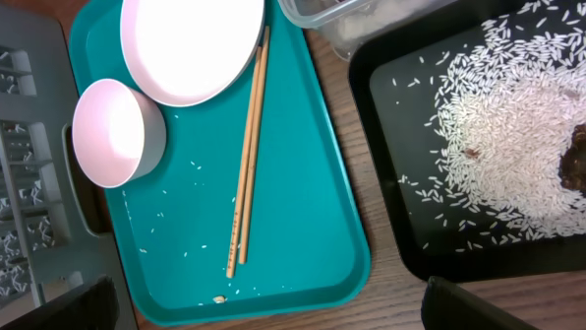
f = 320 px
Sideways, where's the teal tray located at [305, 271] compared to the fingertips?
About 3.5 centimetres right.

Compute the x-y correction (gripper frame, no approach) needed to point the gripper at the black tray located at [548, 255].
You'd move 19.5 centimetres right and 7.2 centimetres down.

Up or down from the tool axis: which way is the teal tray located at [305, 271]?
Shift down.

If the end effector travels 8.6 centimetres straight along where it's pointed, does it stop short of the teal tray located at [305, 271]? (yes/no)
yes

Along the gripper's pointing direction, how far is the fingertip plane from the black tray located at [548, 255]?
10.8 centimetres or so.

